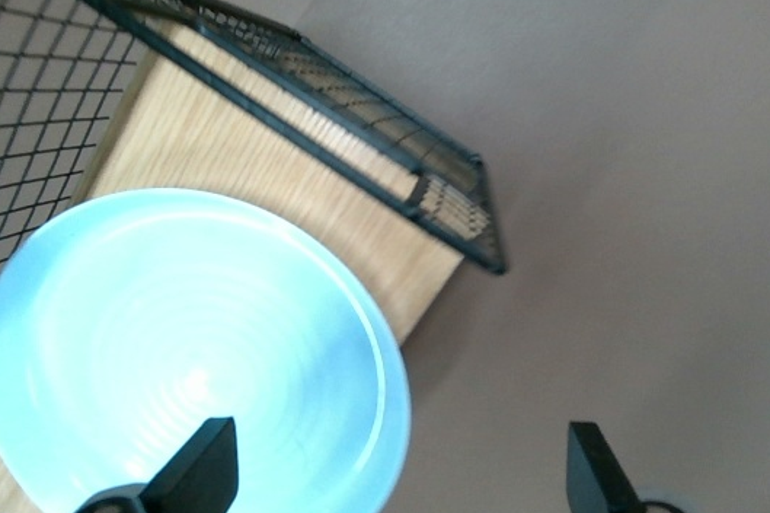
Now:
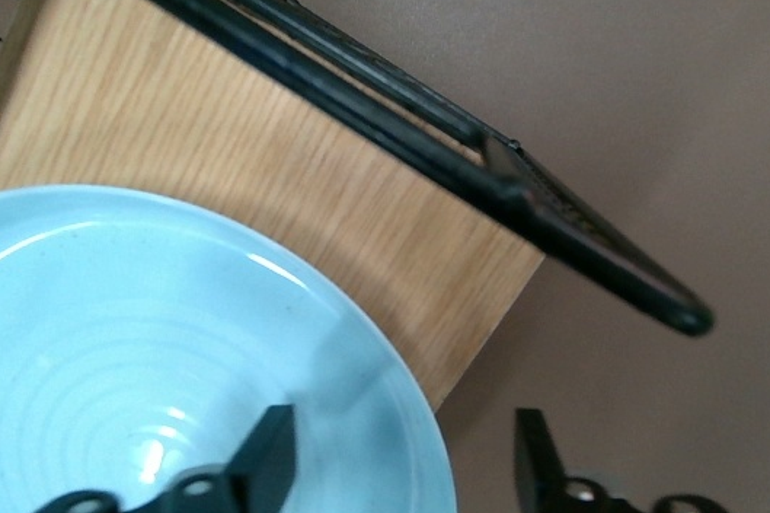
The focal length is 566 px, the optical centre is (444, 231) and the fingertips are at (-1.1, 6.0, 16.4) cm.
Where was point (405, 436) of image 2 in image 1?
[379, 358]
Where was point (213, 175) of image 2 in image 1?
[256, 182]
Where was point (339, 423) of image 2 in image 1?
[335, 348]
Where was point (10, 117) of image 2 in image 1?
[124, 141]
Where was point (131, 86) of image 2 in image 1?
[204, 124]
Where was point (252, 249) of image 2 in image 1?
[281, 231]
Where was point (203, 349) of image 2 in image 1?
[245, 296]
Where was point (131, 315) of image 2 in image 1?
[199, 272]
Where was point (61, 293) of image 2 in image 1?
[153, 257]
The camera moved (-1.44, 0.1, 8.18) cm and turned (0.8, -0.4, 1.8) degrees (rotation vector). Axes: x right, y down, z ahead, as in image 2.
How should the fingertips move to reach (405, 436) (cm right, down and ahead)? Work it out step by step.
In image 1: (379, 358)
Lens distortion: small
Corrected for the turn = (379, 358) rotated by (-0.8, 0.4, -1.8) degrees = (387, 368)
Disparity in y = 368 - 436 = -68 px
Pixels from centre = 368 - 231 = 137 px
Depth = (focal length * move down - pixels from centre * move ahead) / disparity = (566 * 0.1 - 137 * 8.18) / (-68) = (56.6 - 1120.66) / (-68) = -1064.06 / (-68) = 15.6 cm
Right of the camera = (x - centre x) * depth / focal length = (405 - 444) * 15.6 / 566 = -1.1 cm
Down from the camera = (y - centre y) * depth / focal length = (436 - 231) * 15.6 / 566 = 5.7 cm
From the fingertips = (right, down, depth) - fingertips = (-1.1, 5.7, 15.6) - (-1.1, 6.0, 16.4) = (0.0, -0.3, -0.8) cm
Between the fingers? yes
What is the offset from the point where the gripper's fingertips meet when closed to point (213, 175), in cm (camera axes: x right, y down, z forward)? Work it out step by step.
In image 1: (256, 182)
Lens distortion: small
Corrected for the turn = (256, 182) rotated by (-0.8, 0.4, -1.8) degrees = (259, 196)
Disparity in x = 259 - 213 = 46 px
Pixels from centre = 259 - 444 = -185 px
Depth = (focal length * move right - pixels from centre * move ahead) / disparity = (566 * (-1.44) - (-185) * 8.18) / 46 = (-815.04 - (-1513.3)) / 46 = 698.26 / 46 = 15.2 cm
Right of the camera = (x - centre x) * depth / focal length = (213 - 444) * 15.2 / 566 = -6.2 cm
Down from the camera = (y - centre y) * depth / focal length = (175 - 231) * 15.2 / 566 = -1.5 cm
From the fingertips = (right, down, depth) - fingertips = (-6.2, -1.5, 15.2) - (-1.1, 6.0, 16.4) = (-5.1, -7.5, -1.2) cm
Between the fingers? no
